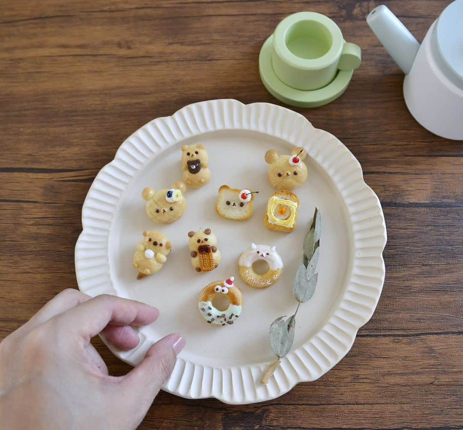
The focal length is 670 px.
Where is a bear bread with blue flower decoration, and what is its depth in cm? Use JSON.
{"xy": [165, 203], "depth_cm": 47.1}
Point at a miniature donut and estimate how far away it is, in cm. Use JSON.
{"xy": [214, 311], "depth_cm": 45.0}
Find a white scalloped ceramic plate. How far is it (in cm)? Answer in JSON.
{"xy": [181, 284], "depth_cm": 46.8}
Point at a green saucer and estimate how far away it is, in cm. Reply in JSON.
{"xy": [295, 93], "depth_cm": 50.2}
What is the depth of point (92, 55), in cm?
53.6
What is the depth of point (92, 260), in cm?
46.6
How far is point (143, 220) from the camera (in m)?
0.483
